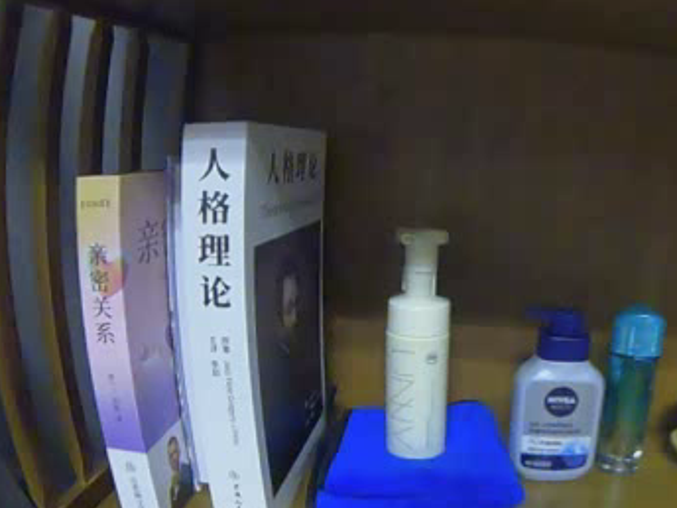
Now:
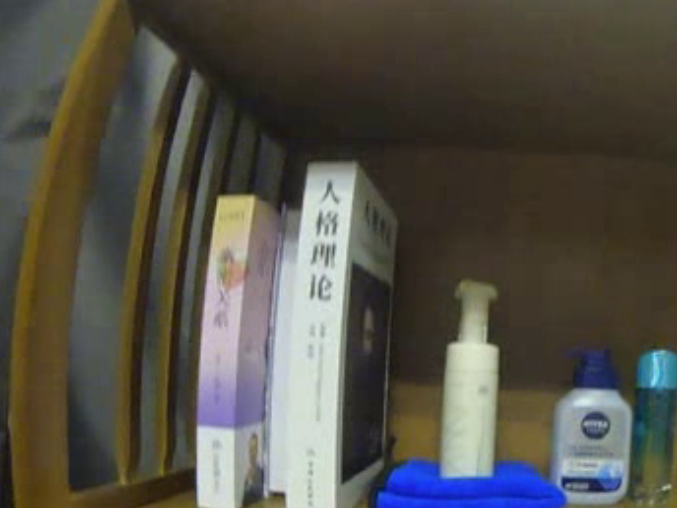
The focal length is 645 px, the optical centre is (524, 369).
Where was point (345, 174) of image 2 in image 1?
[232, 138]
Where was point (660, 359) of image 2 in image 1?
[639, 321]
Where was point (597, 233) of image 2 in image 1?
[575, 141]
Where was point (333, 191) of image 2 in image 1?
[219, 164]
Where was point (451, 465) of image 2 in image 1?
[399, 438]
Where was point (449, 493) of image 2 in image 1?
[396, 488]
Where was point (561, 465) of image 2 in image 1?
[521, 442]
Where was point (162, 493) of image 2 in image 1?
out of view
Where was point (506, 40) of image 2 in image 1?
out of view
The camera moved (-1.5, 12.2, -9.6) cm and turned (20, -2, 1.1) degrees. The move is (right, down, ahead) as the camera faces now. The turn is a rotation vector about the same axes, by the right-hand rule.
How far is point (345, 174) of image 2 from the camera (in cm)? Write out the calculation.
Same point in image 1: (232, 138)
Lens distortion: too large to triangulate
Depth by eye: about 40.3 cm
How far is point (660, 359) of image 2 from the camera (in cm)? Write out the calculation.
Same point in image 1: (639, 321)
Lens distortion: small
Corrected for the turn = (639, 321) rotated by (-20, 2, -1.1) degrees = (668, 549)
Shift in y = 549 - 359 = 190 px
Pixels from centre = 549 - 369 = 180 px
Depth = (focal length * move down - pixels from centre * move ahead) / shift = (645 * 12.2 - 180 * (-9.6)) / 190 = (7869 - (-1728)) / 190 = 9597 / 190 = 50.5 cm
